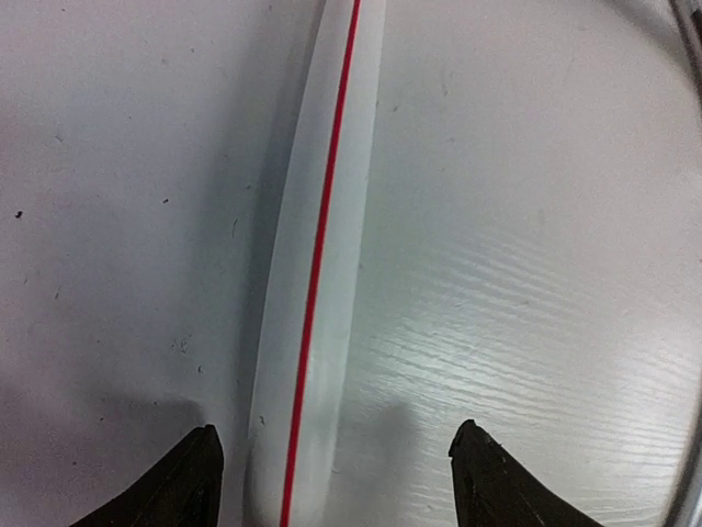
(1) How far does the spot at pixel (384,428) lie from the point of view of this shot?
1) 0.543 m
2) 0.321 m
3) 0.190 m
4) 0.113 m
Solution: 4
(2) The spot at pixel (290,349) — depth?
1) 0.205 m
2) 0.115 m
Solution: 2
(3) Work out how far the spot at pixel (350,306) is from the camera's viewpoint.
1) 0.120 m
2) 0.483 m
3) 0.303 m
4) 0.190 m
Solution: 1
(4) Please report the distance between the lens and the spot at pixel (206,121).
1) 0.424 m
2) 0.128 m
3) 0.771 m
4) 0.233 m
Solution: 2
(5) how far apart the spot at pixel (202,380) and the spot at pixel (249,248)
1) 0.094 m
2) 0.046 m
Solution: 2
(6) Please report the distance between the lens and the spot at pixel (202,380).
1) 0.110 m
2) 0.471 m
3) 0.053 m
4) 0.227 m
Solution: 1
(7) Estimate how far from the lens the spot at pixel (249,248) is.
1) 0.120 m
2) 0.056 m
Solution: 1
